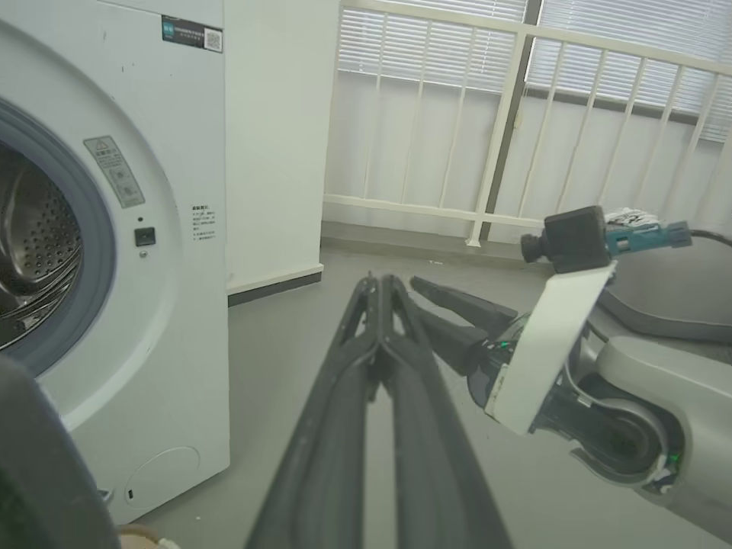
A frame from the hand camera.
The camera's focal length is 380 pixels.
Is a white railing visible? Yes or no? Yes
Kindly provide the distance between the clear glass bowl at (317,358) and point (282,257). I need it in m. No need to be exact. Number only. Not in the image
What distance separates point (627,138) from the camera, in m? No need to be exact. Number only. 1.3
